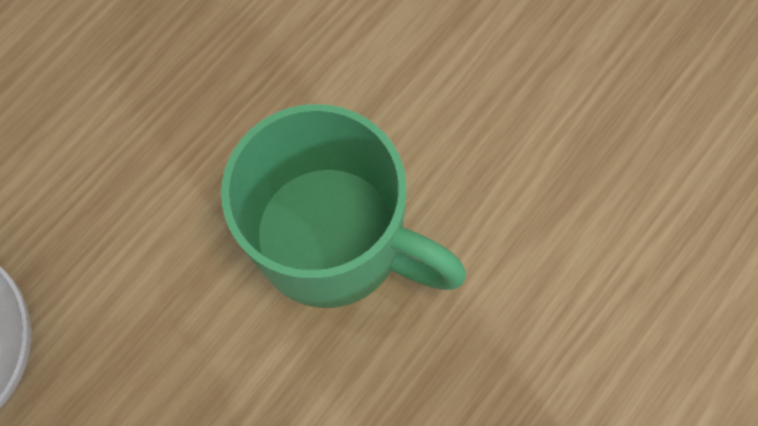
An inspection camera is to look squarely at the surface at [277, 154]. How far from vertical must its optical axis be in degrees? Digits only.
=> 89
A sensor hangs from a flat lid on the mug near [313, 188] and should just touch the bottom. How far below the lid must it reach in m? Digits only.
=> 0.061
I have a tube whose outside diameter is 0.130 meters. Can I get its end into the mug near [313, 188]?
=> No.
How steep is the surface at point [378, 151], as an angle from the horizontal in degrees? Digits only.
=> 89
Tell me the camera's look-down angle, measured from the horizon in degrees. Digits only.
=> 71
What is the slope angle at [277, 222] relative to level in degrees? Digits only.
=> 0
